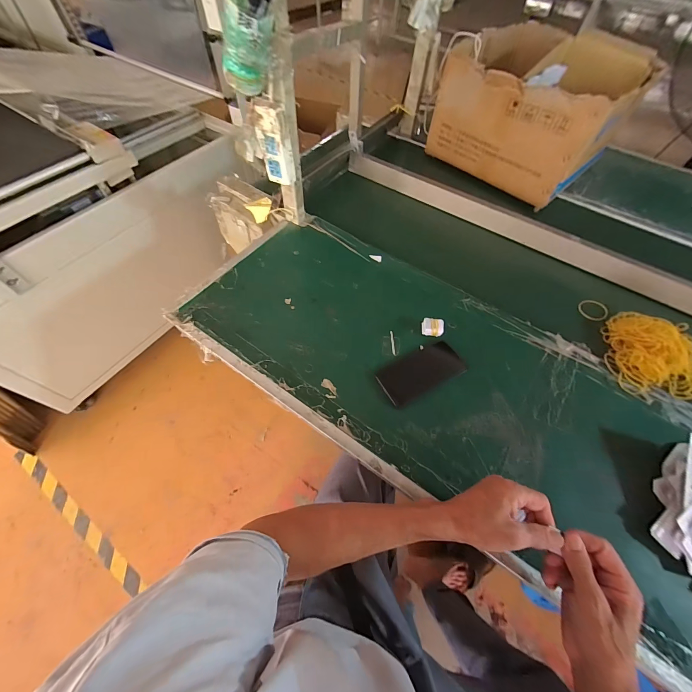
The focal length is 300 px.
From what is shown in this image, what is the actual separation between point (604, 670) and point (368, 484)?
370 mm

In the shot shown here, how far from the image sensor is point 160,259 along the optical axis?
3.647 feet

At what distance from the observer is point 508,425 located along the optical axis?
19.82 inches

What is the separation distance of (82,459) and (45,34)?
1980 millimetres

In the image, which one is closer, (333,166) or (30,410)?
(333,166)

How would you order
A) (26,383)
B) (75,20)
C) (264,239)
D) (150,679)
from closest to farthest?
(150,679)
(264,239)
(26,383)
(75,20)

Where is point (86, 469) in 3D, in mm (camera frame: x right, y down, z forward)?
(-948, 451, 1098)

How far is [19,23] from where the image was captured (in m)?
1.317

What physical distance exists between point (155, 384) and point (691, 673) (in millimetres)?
1552

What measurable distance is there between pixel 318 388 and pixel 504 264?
0.593 m

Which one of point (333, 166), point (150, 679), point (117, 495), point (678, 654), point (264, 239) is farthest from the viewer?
point (117, 495)

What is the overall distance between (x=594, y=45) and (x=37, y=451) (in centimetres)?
216.3

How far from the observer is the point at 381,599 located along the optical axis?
46.5cm

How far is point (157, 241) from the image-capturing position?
107.7 centimetres

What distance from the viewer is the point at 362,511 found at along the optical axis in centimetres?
35.0

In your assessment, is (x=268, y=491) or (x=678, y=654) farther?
(x=268, y=491)

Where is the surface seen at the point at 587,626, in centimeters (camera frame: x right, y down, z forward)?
(24.5, 28.5, 30.5)

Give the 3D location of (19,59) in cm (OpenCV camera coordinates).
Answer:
(-129.3, -113.7, 118.9)

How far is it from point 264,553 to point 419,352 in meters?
0.406

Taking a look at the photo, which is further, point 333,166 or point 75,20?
point 75,20

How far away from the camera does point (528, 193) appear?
2.569ft

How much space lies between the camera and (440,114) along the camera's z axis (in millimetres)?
825

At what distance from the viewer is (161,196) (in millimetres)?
1021
